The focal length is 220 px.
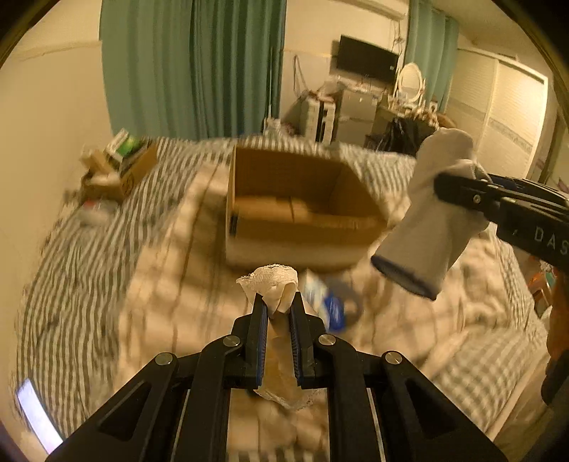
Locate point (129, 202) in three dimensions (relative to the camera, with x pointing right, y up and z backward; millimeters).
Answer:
(-344, 98, -428)

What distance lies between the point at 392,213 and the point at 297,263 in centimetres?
25.2

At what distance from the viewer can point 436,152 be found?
4.48 inches

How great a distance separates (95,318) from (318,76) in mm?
2541

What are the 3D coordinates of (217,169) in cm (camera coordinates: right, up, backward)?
(-11.9, 15.0, -41.5)

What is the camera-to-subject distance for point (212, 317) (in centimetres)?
26.1

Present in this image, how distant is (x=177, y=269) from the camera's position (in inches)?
10.87

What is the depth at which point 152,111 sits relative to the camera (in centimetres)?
102.4

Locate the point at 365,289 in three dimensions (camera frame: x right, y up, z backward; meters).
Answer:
(0.129, -0.067, -0.294)

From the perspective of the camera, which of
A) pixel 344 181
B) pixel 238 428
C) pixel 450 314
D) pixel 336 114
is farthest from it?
pixel 336 114

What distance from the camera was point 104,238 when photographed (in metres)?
0.365

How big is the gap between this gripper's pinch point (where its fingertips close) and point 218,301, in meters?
0.174

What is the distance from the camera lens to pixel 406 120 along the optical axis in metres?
1.212

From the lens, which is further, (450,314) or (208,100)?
(208,100)

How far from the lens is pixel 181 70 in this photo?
1.358 m

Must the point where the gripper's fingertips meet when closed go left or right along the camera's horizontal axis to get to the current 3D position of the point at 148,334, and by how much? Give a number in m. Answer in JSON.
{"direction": "left", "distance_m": 0.125}

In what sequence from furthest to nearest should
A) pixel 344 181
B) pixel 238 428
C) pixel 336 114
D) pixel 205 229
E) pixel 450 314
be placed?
pixel 336 114 → pixel 344 181 → pixel 205 229 → pixel 450 314 → pixel 238 428

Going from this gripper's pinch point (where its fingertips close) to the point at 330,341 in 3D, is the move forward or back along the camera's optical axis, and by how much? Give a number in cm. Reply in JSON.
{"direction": "back", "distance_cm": 5.6}

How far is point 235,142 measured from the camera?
576 mm

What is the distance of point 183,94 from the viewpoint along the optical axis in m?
1.533

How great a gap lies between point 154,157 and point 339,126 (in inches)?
73.59

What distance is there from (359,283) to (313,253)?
10.0 centimetres

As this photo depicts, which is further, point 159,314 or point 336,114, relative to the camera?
point 336,114

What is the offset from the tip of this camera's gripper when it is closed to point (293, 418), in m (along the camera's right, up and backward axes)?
(0.018, -0.141, -0.038)

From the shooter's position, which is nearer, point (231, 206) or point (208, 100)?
point (231, 206)

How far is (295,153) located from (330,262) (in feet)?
0.670

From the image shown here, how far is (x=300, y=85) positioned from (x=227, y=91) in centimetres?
77.7
